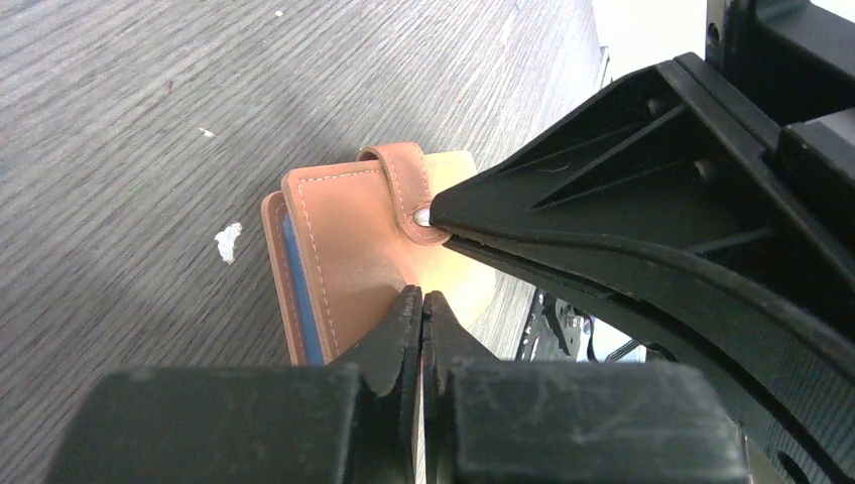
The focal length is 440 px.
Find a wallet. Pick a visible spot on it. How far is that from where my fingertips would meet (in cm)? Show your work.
Where the fingertips would meet: pixel (420, 297), depth ~ 14.9 cm
Wallet: pixel (354, 242), depth ~ 12.7 cm
Ahead = object depth - fingertip depth = 12.7 - 14.9 = -2.2 cm
Right of the fingertips ~ -1.9 cm
Down from the fingertips ~ -1.9 cm
Straight-line distance = sqrt(ahead**2 + right**2 + down**2) = sqrt((-2.2)**2 + (-1.9)**2 + (-1.9)**2) = 3.5 cm
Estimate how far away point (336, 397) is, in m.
0.033
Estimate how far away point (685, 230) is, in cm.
9.7
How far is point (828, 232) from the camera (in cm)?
7.0
